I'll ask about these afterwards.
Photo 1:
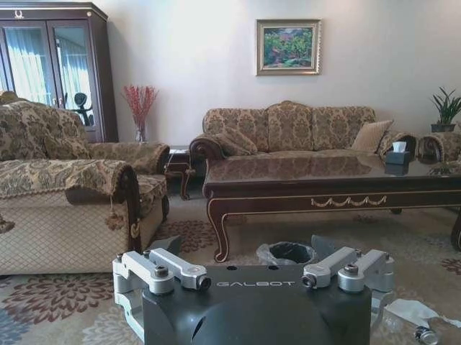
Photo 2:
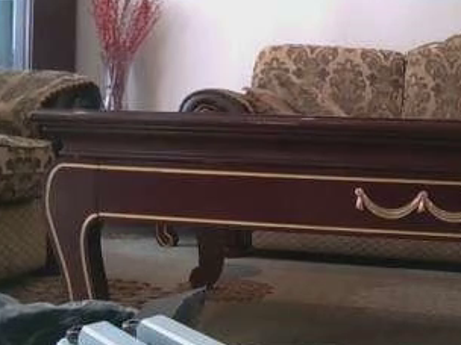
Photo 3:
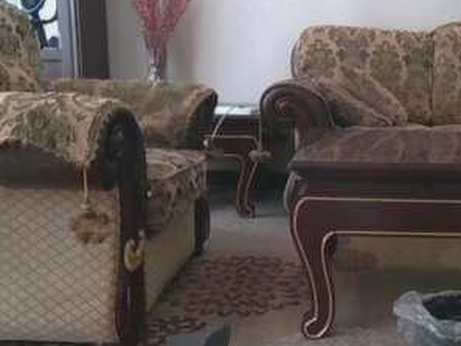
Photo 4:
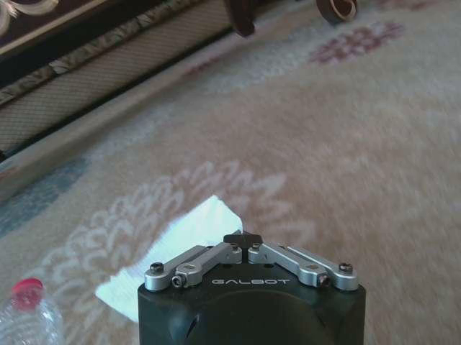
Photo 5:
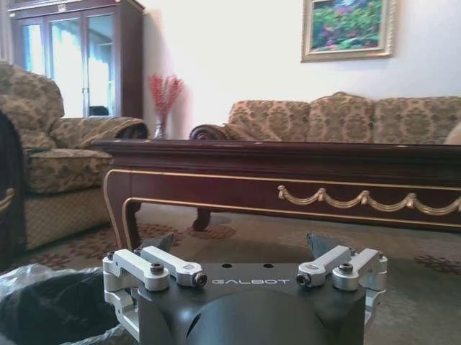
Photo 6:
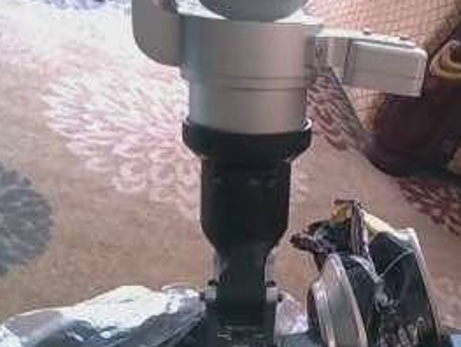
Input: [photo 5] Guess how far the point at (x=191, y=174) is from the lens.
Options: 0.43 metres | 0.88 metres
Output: 0.88 metres
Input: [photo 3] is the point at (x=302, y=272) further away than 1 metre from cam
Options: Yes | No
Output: Yes
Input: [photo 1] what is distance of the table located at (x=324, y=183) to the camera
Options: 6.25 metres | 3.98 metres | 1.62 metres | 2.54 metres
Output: 1.62 metres
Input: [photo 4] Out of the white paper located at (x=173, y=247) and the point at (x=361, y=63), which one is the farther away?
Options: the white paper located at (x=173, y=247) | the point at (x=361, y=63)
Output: the point at (x=361, y=63)
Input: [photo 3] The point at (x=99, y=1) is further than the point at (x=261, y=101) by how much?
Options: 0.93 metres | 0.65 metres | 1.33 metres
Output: 0.93 metres
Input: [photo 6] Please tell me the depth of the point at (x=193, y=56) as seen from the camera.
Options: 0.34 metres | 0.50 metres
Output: 0.34 metres
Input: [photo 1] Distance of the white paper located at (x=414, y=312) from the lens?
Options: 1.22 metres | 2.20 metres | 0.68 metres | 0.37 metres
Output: 1.22 metres
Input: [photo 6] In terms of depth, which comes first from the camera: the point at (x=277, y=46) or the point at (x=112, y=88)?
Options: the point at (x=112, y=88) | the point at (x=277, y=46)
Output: the point at (x=277, y=46)
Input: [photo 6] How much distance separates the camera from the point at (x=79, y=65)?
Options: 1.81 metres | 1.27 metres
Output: 1.27 metres
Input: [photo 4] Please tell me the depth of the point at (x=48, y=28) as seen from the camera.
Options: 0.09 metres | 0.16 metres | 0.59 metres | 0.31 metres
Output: 0.59 metres
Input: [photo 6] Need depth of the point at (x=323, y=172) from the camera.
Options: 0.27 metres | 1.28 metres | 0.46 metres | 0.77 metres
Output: 1.28 metres
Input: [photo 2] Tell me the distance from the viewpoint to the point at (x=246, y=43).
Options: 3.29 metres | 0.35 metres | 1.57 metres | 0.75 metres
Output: 3.29 metres
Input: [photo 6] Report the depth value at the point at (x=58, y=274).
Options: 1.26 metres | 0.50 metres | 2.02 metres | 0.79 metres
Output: 0.79 metres
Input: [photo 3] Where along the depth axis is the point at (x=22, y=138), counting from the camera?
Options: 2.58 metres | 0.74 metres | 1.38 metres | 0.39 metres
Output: 1.38 metres
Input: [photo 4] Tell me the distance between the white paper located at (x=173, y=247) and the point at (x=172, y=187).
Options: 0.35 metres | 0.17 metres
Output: 0.17 metres
